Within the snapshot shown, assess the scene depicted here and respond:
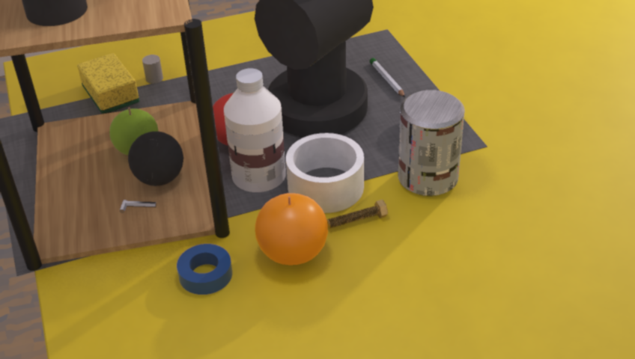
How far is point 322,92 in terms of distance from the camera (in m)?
1.15

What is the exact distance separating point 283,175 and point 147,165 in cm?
16.7

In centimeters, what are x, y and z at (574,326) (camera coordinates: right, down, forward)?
(26.5, 15.2, 91.9)

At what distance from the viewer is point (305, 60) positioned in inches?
43.05

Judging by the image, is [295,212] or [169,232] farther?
[169,232]

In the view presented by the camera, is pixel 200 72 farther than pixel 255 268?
No

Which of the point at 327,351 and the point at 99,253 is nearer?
the point at 327,351

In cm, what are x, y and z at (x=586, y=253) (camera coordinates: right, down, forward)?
(30.1, 8.3, 99.6)

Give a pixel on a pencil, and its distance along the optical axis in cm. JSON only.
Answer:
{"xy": [386, 76], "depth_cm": 125.8}

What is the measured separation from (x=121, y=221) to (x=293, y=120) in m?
0.26

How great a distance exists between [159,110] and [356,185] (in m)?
0.32

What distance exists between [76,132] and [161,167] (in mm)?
194

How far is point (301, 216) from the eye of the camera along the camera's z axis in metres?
0.95

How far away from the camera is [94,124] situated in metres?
1.20

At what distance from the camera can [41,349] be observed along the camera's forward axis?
1.75 metres

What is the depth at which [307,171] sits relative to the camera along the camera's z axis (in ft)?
3.67

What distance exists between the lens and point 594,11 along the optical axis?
1.39 m

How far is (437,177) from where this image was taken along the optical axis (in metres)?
1.05
